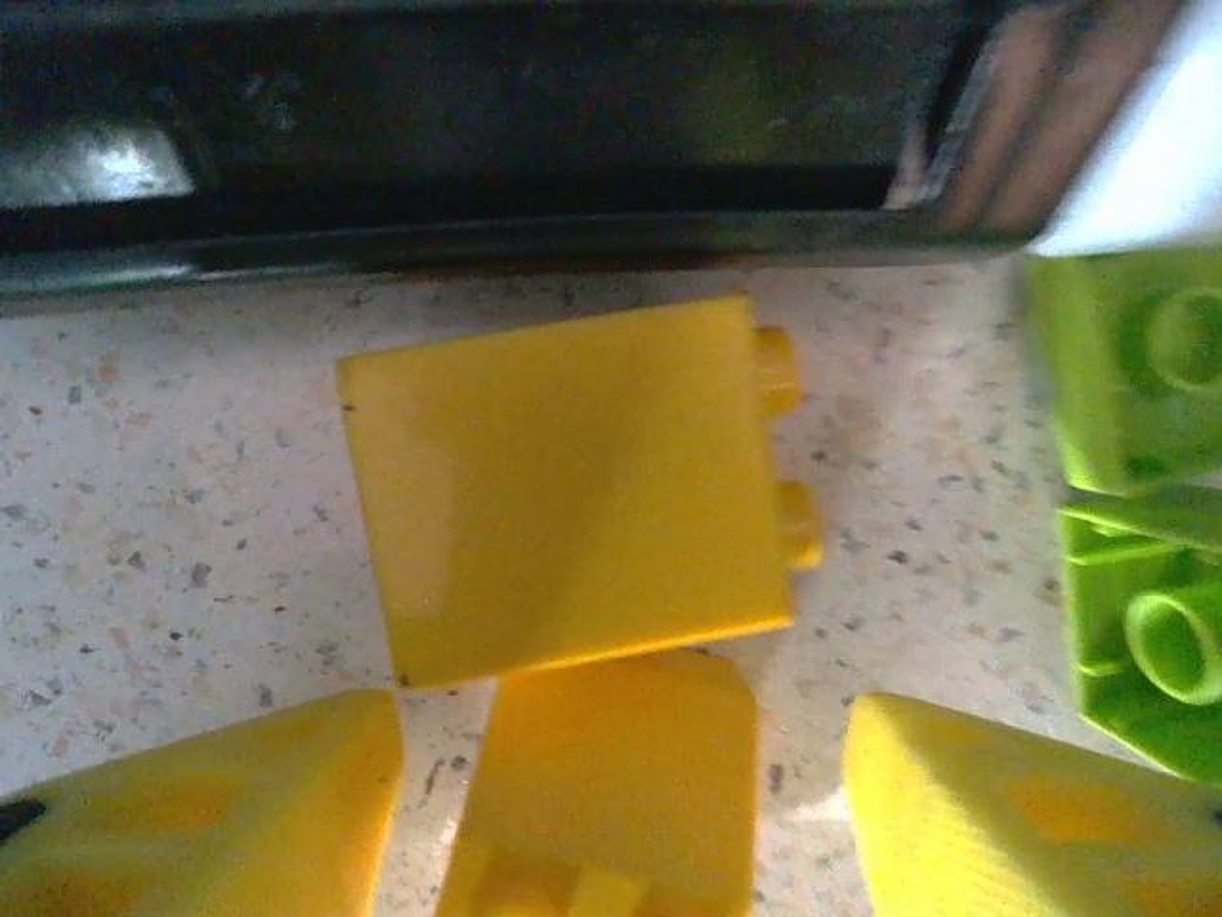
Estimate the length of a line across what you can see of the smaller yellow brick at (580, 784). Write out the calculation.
Real size ≈ 2.9 cm
Endpoints: (472, 784), (757, 784)
Size in pixels = 757 − 472 = 285 px
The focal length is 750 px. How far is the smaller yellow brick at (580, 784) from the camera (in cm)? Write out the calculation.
Distance from the camera = focal length × real size / size in pixels = 750 × 2.9 / 285 = 7.6 cm
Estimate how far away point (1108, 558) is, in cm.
10.2
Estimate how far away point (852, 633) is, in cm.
10.4
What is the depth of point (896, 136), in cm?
6.1
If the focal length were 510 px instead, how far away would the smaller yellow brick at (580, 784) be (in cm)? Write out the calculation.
Distance from the camera = focal length × real size / size in pixels = 510 × 2.9 / 285 = 5.2 cm
